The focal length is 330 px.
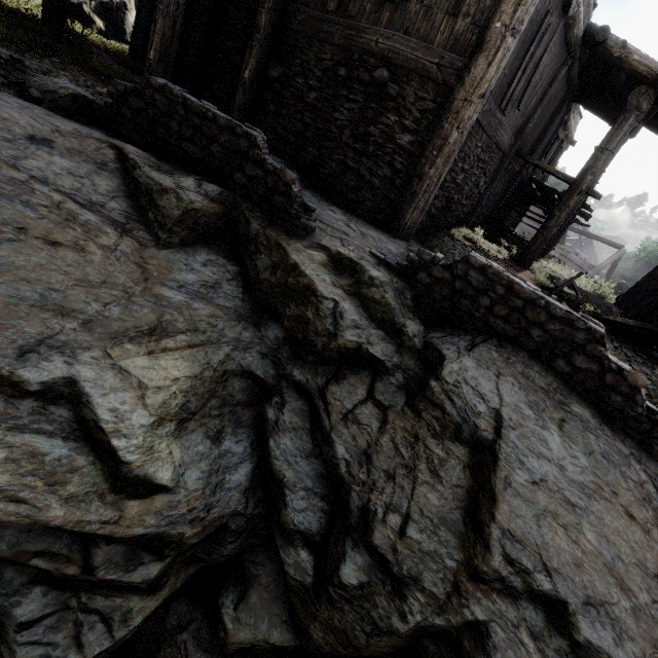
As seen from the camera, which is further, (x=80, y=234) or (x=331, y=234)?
(x=331, y=234)

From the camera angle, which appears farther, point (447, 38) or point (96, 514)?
point (447, 38)

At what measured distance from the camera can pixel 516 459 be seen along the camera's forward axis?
3.42 metres

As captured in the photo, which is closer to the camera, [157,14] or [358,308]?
[358,308]

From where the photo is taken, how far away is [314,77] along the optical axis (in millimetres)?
6898

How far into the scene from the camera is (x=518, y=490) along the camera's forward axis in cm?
325

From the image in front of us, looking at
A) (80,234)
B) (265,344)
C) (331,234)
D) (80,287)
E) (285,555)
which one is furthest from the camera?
(331,234)

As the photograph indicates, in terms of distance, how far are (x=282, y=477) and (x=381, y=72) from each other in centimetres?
696

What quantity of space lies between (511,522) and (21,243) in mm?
5050

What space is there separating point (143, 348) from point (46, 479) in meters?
1.23

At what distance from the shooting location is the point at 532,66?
7031mm

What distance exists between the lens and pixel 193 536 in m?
3.25

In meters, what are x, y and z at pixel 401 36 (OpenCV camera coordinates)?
(1.28, -5.18, 5.82)

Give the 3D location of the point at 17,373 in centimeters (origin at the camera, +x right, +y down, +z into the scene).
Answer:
(-234, 34, 247)

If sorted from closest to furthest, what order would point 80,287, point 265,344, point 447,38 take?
point 80,287
point 265,344
point 447,38

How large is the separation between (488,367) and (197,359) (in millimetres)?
3367

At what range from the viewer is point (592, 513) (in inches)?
128

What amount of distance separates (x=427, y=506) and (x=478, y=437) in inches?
37.1

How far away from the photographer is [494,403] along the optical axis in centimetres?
374

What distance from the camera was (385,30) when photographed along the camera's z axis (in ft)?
19.5

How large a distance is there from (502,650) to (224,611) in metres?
2.84

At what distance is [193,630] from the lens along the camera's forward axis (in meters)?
3.88

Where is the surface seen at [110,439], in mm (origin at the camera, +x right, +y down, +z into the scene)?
(-1777, 899, 2676)
